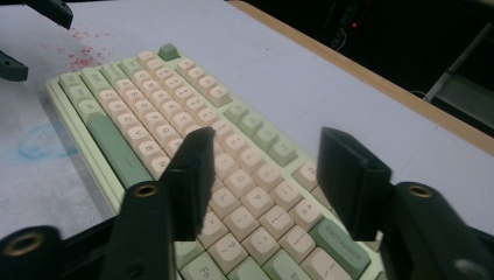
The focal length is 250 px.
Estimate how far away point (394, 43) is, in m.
1.488
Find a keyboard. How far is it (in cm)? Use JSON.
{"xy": [134, 102], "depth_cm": 22.5}
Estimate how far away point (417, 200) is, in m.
0.062
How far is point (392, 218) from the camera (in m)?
0.068
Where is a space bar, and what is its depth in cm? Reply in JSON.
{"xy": [129, 169], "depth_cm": 17.5}
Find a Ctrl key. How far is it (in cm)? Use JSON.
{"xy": [200, 264], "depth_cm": 14.0}
